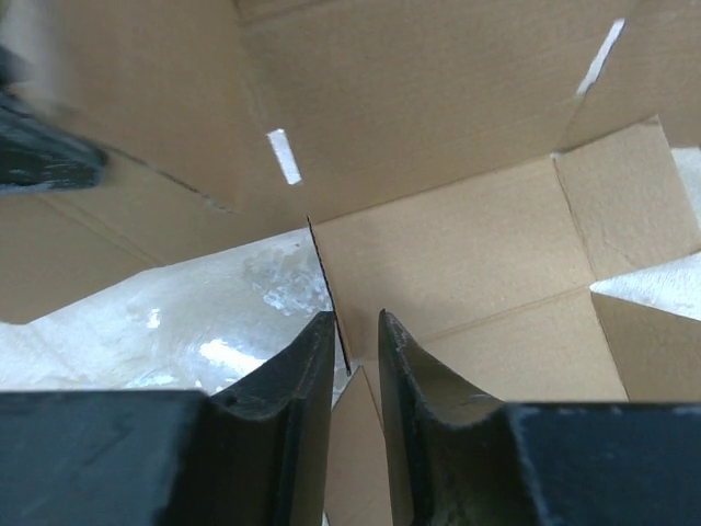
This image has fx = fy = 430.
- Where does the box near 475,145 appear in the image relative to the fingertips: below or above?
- In the image, the box near 475,145 is above the fingertips.
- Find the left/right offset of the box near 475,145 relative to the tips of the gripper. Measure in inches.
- 1.7 in right, approximately.
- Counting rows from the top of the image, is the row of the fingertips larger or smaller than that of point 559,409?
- The row number is smaller for the fingertips.
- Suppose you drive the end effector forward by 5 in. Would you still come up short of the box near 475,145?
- no
